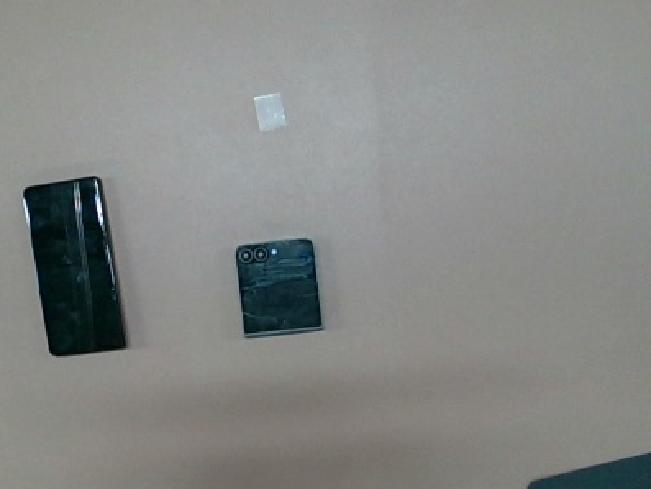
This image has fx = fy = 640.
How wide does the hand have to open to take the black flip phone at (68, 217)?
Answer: In reality, the black flip phone at (68, 217) is 7.2 cm wide.
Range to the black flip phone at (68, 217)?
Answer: The distance from the camera to the black flip phone at (68, 217) is 57.5 cm.
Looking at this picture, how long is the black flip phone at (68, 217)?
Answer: A ruler laid along the black flip phone at (68, 217) would read about 15.5 cm.
